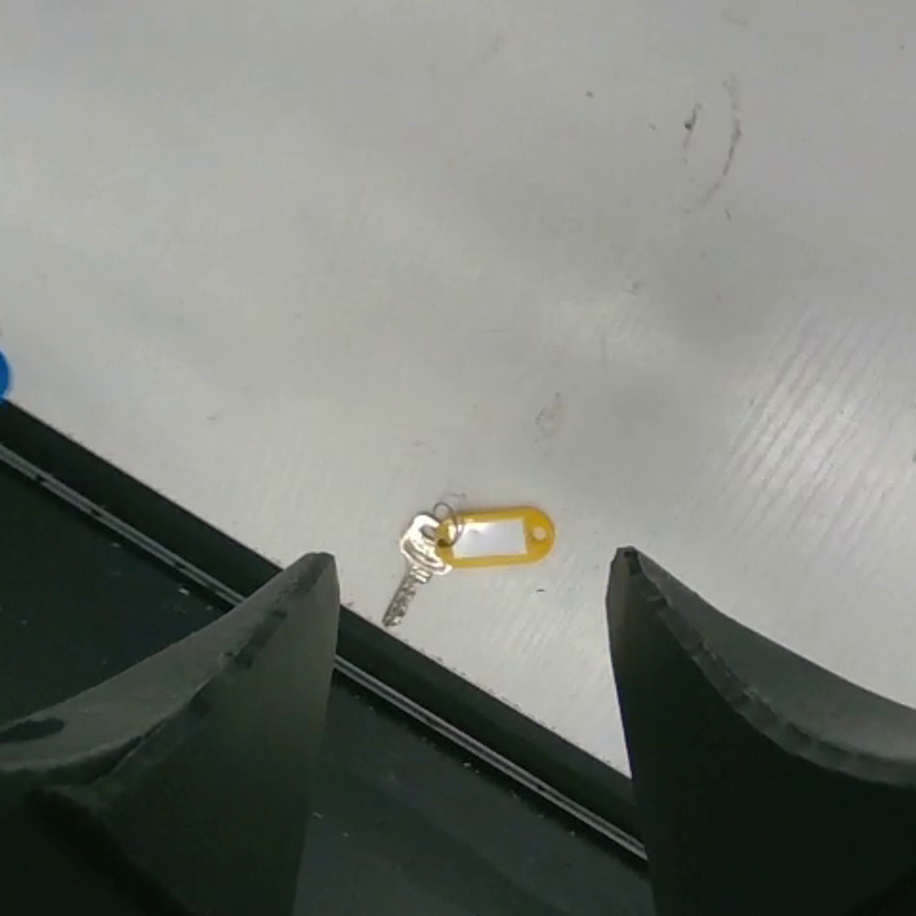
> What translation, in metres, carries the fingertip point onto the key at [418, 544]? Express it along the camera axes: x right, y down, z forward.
(-0.023, 0.015, 0.191)
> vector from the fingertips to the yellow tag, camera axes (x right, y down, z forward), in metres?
(0.011, 0.010, 0.181)
